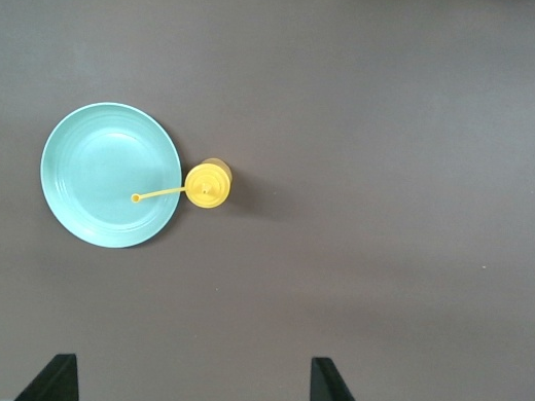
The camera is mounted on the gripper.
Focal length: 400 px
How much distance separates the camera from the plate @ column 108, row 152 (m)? about 0.560 m
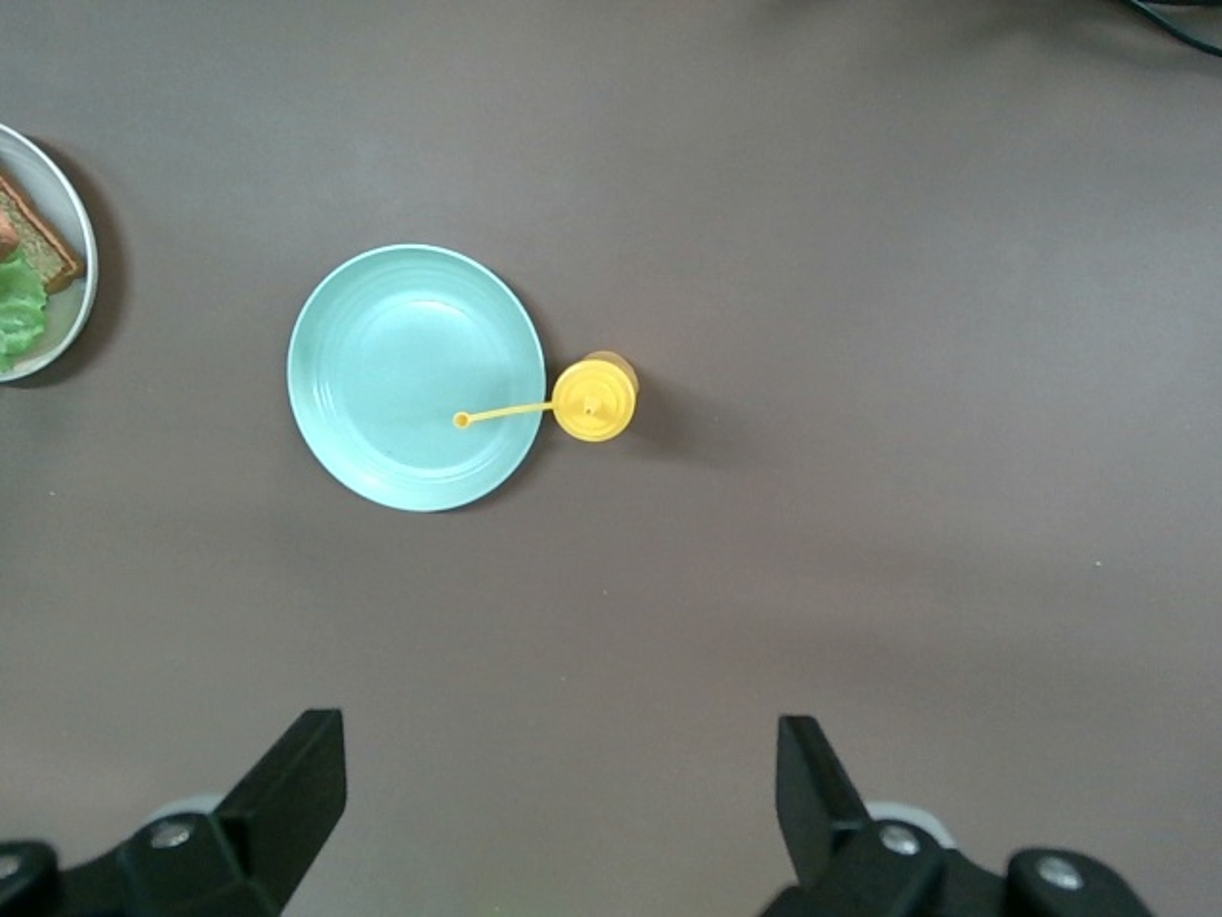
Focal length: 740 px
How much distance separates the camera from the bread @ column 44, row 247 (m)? about 0.561 m
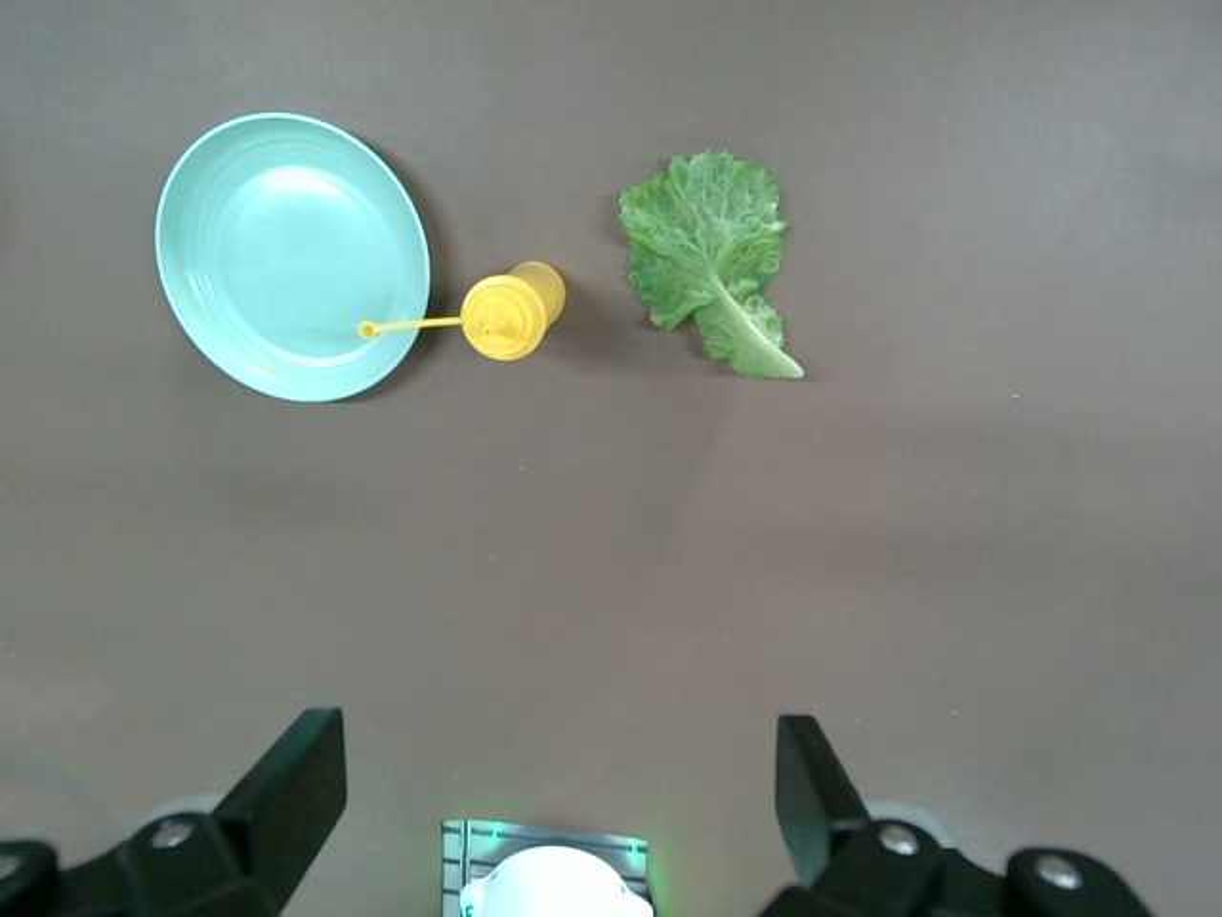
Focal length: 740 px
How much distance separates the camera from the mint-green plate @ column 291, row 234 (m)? about 0.535 m
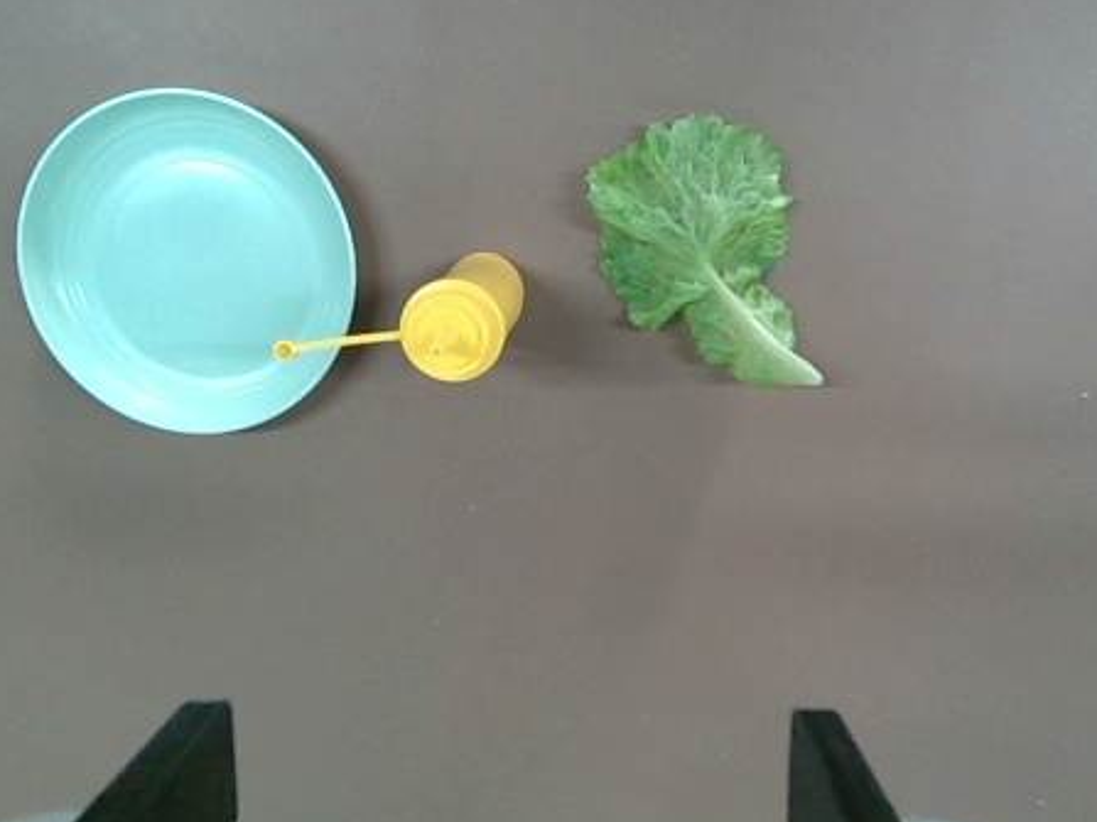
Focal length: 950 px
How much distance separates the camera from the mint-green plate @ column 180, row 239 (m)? about 0.562 m
